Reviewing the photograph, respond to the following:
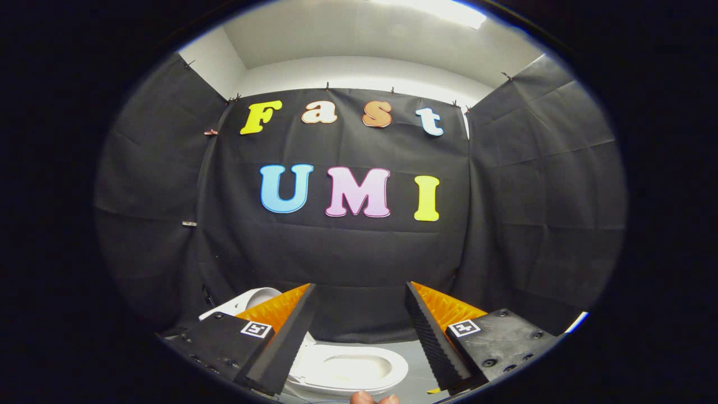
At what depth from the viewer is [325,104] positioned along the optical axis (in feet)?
3.53

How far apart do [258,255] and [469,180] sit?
55.70 inches

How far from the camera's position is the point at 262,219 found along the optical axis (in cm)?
92.0

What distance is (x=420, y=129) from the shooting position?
1.10 meters

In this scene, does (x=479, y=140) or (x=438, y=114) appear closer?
(x=479, y=140)

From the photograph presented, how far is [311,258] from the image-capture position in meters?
0.92

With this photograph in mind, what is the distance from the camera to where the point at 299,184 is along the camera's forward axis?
3.189 feet

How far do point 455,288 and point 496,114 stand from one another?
1367 millimetres

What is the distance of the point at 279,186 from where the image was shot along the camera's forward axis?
96.1 cm

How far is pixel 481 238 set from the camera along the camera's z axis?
0.93m

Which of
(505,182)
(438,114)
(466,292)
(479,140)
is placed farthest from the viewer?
(438,114)

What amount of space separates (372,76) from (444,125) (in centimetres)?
85.5

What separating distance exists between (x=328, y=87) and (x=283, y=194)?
1.04m

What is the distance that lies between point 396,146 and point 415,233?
23.91 inches

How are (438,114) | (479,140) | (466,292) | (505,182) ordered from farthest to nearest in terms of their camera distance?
(438,114) > (479,140) > (466,292) > (505,182)

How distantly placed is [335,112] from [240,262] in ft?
4.14

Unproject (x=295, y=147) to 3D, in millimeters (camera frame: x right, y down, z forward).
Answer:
(-420, -435, 1007)

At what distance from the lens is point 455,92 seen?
127.6 cm

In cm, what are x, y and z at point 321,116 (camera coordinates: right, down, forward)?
(-28.7, -71.3, 105.8)

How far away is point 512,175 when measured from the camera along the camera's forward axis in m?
0.75

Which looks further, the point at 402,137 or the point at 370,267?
the point at 402,137

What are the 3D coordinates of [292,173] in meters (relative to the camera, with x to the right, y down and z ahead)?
(-0.410, -0.240, 0.980)

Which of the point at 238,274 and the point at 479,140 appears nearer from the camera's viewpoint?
the point at 238,274
